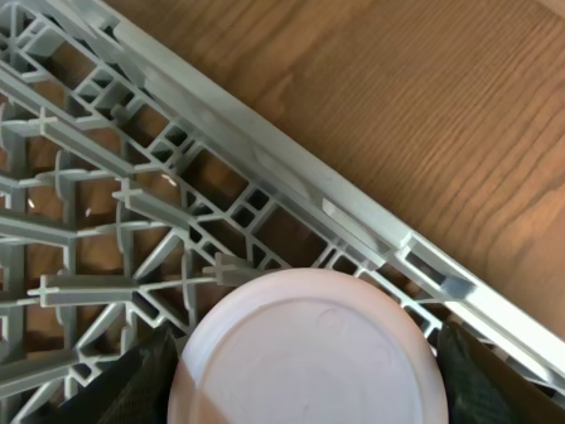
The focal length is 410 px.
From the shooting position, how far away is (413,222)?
0.255 m

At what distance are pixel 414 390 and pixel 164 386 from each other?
53 millimetres

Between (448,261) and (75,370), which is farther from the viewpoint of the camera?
(75,370)

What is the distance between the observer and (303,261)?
25.1 cm

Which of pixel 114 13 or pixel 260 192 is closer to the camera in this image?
pixel 114 13

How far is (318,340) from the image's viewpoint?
0.084 meters

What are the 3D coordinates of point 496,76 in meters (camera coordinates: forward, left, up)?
(0.268, -0.146, 0.093)

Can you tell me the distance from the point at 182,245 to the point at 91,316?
6.9 centimetres

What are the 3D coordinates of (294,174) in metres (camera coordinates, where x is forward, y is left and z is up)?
(0.179, -0.006, 0.016)

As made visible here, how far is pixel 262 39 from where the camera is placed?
0.954ft

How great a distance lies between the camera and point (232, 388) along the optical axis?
83 mm

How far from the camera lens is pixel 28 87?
232mm

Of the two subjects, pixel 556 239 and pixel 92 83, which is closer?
pixel 556 239

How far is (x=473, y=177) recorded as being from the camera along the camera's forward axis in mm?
257

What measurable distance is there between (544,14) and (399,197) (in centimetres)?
17.0

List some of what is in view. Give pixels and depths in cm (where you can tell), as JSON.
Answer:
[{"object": "small pink cup", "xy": [307, 357], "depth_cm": 8.3}, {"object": "large light-grey plastic rack", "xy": [61, 212]}]

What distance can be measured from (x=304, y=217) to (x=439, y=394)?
0.539 feet

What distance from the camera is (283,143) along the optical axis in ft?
0.557
